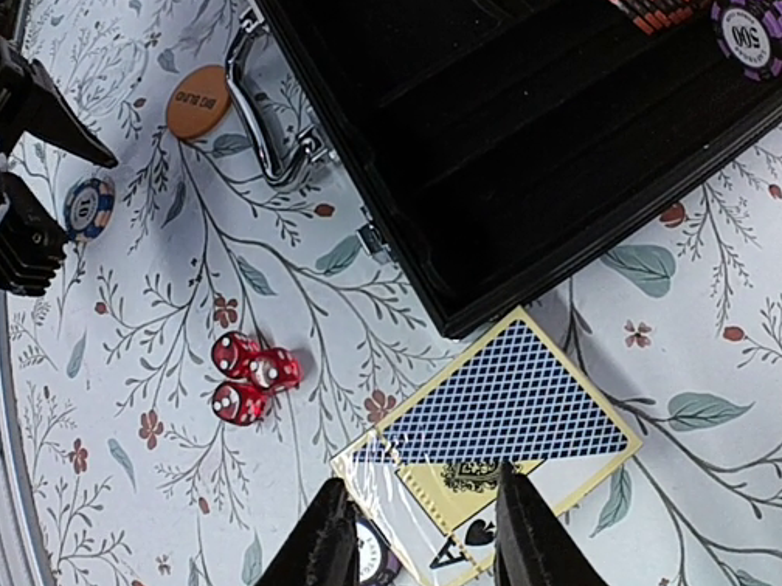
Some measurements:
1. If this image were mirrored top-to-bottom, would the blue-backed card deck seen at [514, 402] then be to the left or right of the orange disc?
right
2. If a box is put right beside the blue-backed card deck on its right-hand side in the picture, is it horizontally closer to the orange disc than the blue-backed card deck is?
no
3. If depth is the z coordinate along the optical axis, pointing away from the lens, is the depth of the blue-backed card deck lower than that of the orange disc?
yes
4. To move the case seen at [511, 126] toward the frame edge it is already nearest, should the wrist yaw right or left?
left
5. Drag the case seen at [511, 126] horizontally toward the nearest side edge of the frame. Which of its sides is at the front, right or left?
right
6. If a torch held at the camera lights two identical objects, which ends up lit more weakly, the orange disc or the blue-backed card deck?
the orange disc
